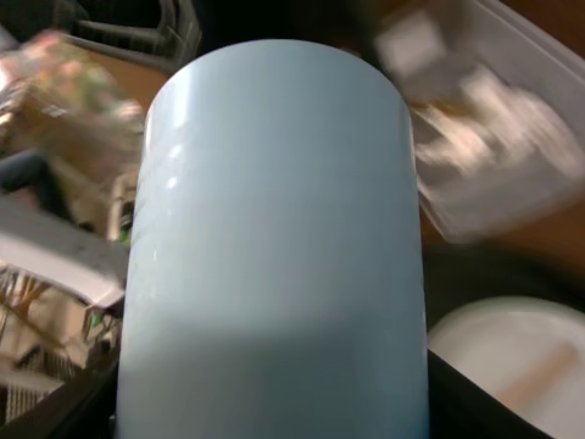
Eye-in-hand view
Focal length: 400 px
Q1. Is the distance from the camera to the spot at column 67, row 71 greater than the distance to the spot at column 440, row 245? Yes or no?
A1. yes

Q2. Now determine: the spot at column 472, row 83 or the spot at column 410, row 217, which is farther from the camera?
A2. It would be the spot at column 472, row 83.

Q3. So how far away from us is the spot at column 7, row 294 in this picture in centimetres?
A3. Estimated at 223.0 centimeters.

Q4. Of the two, the spot at column 129, row 414 and the spot at column 471, row 101, which one is farther back?
A4. The spot at column 471, row 101 is more distant.

Q5. Any idea how far the spot at column 129, row 414 is from the spot at column 471, row 101 in centimetres?
A5. Around 54.4 centimeters, point to point.

Q6. Between the spot at column 410, row 217 and the spot at column 7, row 294, what's the distance in centimetres?
A6. I get 277.8 centimeters.

Q7. What is the Euclidean distance between the spot at column 67, row 71 and the spot at column 472, row 83 in centimetres?
A7. approx 256.1 centimeters

